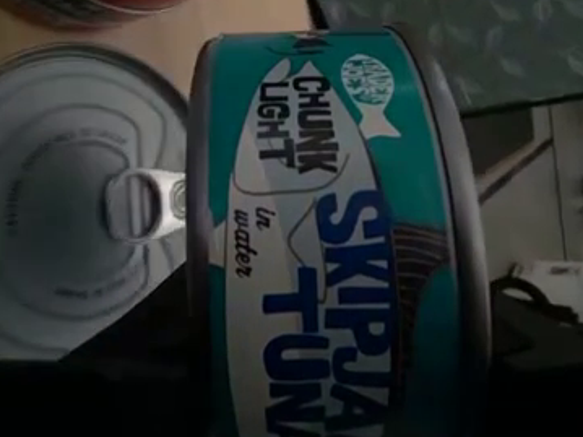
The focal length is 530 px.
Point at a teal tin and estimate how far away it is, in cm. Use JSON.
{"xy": [336, 267], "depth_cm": 6.4}
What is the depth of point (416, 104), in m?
0.071
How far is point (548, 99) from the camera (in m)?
1.425
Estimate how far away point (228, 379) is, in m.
0.064
